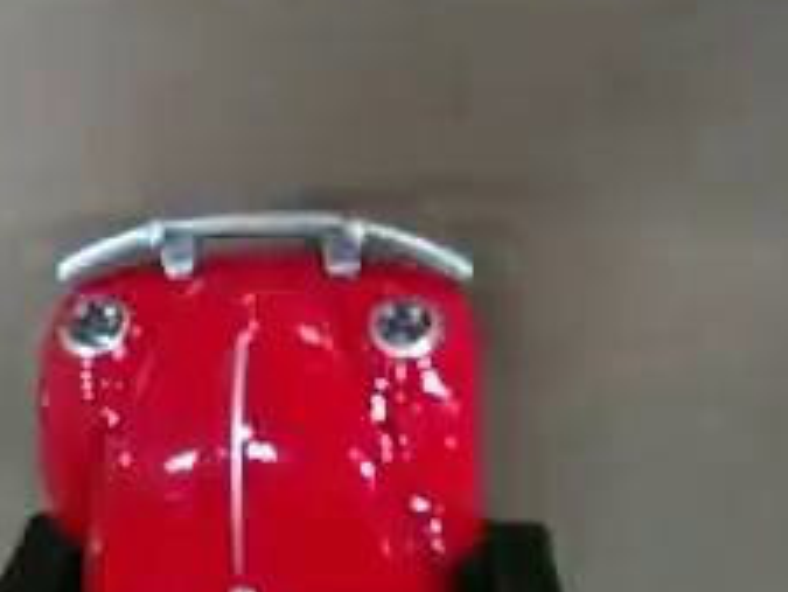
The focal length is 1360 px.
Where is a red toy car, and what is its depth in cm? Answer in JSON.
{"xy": [257, 373], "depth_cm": 13.2}
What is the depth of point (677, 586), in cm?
17.8
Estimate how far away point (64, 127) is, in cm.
16.7
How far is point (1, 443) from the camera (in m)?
0.18
